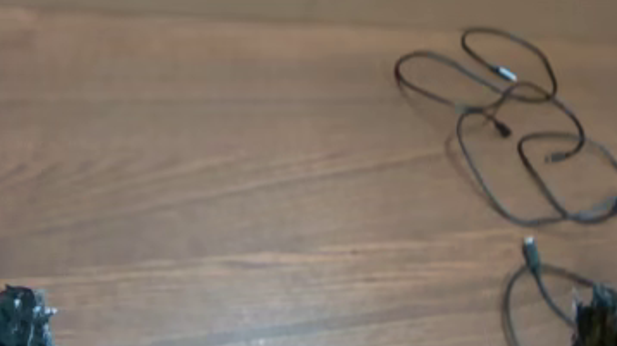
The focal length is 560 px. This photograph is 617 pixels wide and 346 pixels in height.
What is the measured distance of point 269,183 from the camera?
0.595m

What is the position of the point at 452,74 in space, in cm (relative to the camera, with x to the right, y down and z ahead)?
(21.0, -14.4, 80.5)

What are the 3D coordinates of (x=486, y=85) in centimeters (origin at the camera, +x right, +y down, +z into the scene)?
(26.2, -12.9, 80.9)

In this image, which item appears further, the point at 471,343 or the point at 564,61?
the point at 564,61

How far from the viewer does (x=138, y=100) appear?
2.049 feet

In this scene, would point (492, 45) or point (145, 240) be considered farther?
point (492, 45)

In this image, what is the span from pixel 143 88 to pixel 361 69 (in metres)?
0.290

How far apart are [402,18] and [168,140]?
0.433m

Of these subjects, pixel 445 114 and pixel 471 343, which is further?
pixel 445 114

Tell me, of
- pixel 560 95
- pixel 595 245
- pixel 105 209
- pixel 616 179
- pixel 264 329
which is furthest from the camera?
pixel 560 95

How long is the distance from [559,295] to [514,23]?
1.640 feet

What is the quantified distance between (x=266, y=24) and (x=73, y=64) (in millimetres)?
266

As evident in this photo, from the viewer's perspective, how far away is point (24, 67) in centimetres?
61.5

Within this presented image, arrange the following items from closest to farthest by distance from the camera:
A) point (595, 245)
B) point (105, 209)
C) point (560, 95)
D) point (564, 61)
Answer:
point (105, 209) < point (595, 245) < point (560, 95) < point (564, 61)

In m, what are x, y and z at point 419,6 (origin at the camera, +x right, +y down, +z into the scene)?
(0.170, -0.256, 0.834)

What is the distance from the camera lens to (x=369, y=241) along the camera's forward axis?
57.7cm

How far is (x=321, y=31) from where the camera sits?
0.795m

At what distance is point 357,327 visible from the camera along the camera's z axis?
513mm

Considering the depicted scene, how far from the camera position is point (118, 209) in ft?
1.745

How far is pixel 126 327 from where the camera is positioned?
0.465 metres

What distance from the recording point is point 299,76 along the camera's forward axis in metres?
0.718

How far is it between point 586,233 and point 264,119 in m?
0.401

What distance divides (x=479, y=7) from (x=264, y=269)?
580 millimetres
